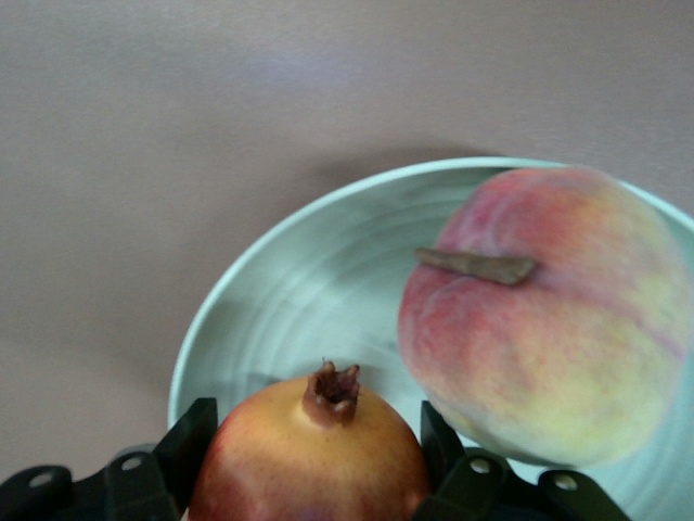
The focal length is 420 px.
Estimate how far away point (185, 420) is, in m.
0.134
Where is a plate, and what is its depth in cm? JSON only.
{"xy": [316, 281], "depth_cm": 16.3}
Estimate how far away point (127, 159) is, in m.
0.156
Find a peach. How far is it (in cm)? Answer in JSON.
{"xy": [542, 327], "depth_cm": 9.6}
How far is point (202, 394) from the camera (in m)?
0.164
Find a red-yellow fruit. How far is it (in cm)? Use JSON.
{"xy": [316, 457], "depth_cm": 10.8}
